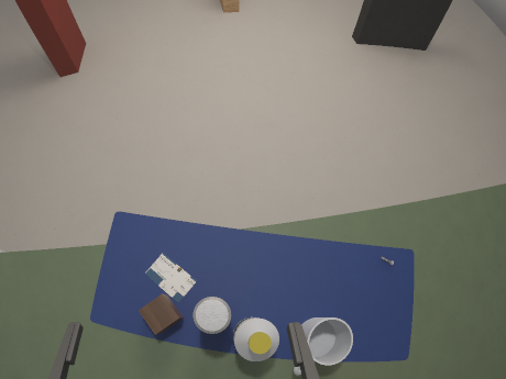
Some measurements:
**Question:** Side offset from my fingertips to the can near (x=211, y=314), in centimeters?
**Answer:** Right 1.8 centimeters.

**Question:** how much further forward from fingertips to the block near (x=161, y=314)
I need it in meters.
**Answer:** About 0.205 meters.

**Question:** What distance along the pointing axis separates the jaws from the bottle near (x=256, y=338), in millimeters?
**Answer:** About 117 millimeters.

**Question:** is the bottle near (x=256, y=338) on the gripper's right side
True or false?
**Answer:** True.

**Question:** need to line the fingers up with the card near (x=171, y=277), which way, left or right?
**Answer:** Left.

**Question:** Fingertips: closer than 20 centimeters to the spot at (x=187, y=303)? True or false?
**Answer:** False.

